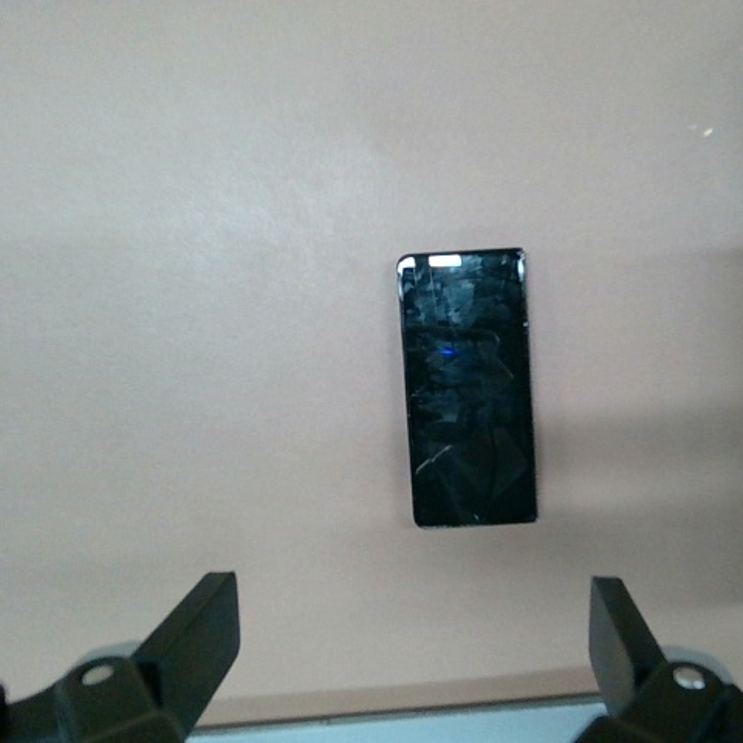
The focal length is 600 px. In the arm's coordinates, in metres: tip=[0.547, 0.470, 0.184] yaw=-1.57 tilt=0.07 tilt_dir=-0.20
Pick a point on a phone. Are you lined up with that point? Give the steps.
Phone: at (463, 301)
Where the gripper would land: (433, 463)
Gap right in the image ≈ 0.018 m
Gap up in the image ≈ 0.092 m
Image right, in the arm's axes = (cos(yaw), sin(yaw)) = (cos(-1.57), sin(-1.57)) = (0.001, -1.000)
Image up, in the arm's axes = (-sin(yaw), cos(yaw)) = (1.000, 0.001)
Move = gap right × image right + gap up × image up = 0.018 × (0.001, -1.000) + 0.092 × (1.000, 0.001) = (0.092, -0.018) m
Target = tip + move = (0.547, 0.470) + (0.092, -0.018) = (0.639, 0.452) m
Distance to move = √(0.092² + (-0.018)²) = 0.094 m
Lined up (within 0.02 m)? 0.094 ≥ 0.02, so no
